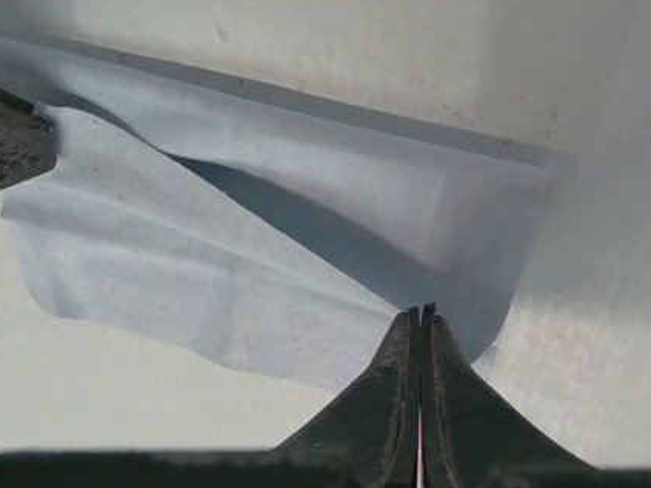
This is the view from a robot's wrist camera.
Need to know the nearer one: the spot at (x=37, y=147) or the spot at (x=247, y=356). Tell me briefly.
Should be the spot at (x=37, y=147).
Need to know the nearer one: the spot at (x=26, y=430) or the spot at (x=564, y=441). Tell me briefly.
Should be the spot at (x=564, y=441).
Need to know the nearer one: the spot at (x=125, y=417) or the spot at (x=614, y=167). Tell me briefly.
Should be the spot at (x=614, y=167).
